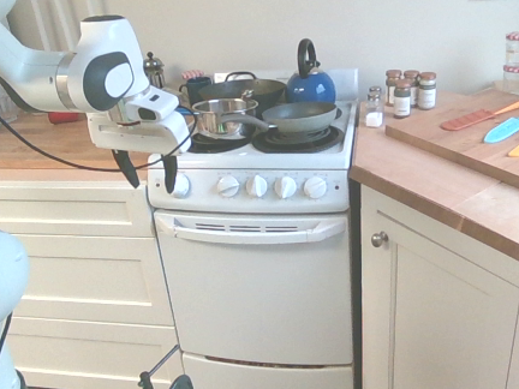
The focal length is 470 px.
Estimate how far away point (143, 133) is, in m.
0.86
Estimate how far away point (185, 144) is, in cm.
86.6
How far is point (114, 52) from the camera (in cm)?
74.8
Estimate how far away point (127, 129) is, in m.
0.88
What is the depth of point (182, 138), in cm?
85.5
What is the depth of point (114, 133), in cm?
89.1
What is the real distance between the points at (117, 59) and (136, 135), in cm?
17.9
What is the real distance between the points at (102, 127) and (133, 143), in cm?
7.0
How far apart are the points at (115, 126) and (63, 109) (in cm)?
15.7
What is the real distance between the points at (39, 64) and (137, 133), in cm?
20.9
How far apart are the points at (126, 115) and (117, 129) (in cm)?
7.8
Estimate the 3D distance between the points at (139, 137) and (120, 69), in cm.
17.2
